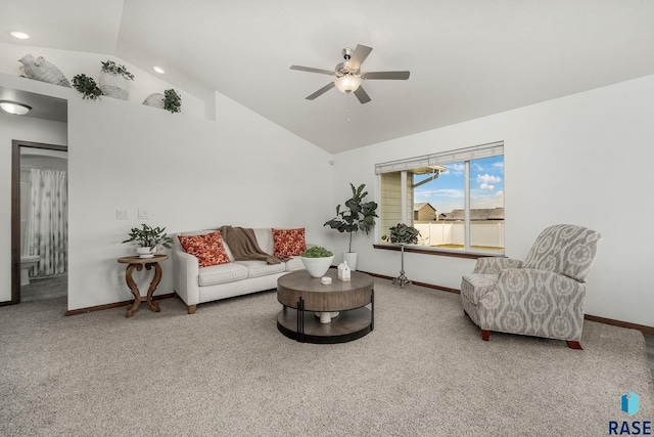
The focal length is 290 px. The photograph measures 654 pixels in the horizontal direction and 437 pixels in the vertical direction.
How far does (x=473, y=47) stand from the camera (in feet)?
9.58

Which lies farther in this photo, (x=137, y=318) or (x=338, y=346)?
(x=137, y=318)

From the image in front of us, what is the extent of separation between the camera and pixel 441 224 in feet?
15.7

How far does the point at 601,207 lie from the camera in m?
3.10

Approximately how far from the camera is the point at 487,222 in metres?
4.19

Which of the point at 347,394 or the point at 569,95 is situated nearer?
the point at 347,394

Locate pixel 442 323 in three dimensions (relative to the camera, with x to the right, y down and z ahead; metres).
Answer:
(1.25, 1.13, 3.07)

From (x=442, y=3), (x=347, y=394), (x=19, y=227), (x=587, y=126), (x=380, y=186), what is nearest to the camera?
(x=347, y=394)

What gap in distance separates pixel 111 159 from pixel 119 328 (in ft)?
7.17

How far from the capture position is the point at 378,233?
559 centimetres

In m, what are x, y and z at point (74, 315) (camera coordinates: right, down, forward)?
(-3.03, 1.16, 3.42)

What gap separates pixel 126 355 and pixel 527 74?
479cm

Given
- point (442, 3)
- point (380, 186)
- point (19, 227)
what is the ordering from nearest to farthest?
1. point (442, 3)
2. point (19, 227)
3. point (380, 186)

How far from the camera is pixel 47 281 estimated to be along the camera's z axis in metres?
4.90

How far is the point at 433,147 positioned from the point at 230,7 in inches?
132

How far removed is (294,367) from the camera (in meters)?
2.20

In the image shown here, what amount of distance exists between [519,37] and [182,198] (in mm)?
4575

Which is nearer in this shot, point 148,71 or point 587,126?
point 587,126

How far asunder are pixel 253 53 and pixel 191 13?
76cm

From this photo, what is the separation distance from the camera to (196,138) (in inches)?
177

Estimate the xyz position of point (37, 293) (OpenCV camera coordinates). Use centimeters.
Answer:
(-434, 112, 428)

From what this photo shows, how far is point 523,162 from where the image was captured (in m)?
3.65

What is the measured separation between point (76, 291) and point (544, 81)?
5997 mm
